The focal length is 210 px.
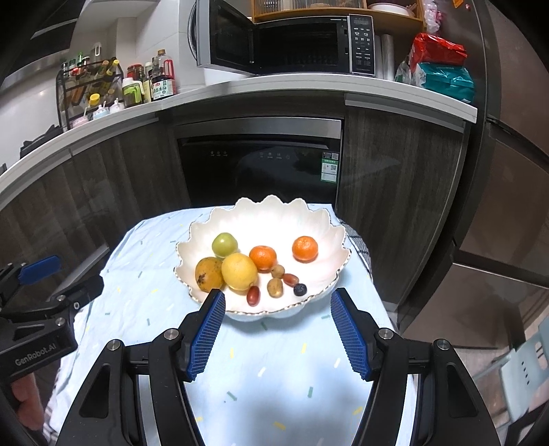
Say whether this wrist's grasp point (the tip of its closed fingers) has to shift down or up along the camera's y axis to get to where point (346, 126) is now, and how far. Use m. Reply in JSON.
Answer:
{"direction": "up", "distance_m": 0.306}

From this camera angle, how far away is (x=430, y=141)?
0.37m

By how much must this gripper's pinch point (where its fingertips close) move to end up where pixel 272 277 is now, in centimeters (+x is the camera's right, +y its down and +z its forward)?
(-1.0, 3.2, 22.0)

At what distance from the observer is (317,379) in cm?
21.4

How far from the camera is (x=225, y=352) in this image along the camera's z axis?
0.822 ft

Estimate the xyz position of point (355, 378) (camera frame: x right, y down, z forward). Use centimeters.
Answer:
(9.7, 17.7, 20.8)

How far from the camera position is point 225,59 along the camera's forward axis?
1.300 feet

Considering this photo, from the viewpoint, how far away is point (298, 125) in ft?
1.62

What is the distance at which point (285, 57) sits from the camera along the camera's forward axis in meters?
0.56

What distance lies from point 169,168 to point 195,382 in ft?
2.50

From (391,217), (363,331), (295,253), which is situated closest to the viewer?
(363,331)

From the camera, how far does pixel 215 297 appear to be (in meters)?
0.10

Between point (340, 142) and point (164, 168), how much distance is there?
63.8 centimetres

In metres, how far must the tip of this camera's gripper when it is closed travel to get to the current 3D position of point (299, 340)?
0.17

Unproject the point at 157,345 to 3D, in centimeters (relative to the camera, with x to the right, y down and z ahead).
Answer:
(-4.7, 4.2, 6.5)

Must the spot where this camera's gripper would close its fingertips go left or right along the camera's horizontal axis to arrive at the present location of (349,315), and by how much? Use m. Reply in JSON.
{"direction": "right", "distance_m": 0.031}

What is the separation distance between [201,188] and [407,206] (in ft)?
2.34

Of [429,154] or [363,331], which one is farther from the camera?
[429,154]

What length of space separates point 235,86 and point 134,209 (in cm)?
52.9

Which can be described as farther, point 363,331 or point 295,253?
point 295,253

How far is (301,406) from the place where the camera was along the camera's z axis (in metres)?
0.19

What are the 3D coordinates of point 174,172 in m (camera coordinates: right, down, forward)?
(-0.416, -0.258, 0.754)

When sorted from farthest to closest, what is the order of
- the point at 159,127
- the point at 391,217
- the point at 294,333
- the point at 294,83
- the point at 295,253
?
the point at 159,127 → the point at 391,217 → the point at 294,83 → the point at 295,253 → the point at 294,333

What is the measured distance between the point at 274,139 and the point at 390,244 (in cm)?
46.4

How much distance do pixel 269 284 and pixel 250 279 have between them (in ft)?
0.10

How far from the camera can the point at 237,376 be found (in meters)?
0.22
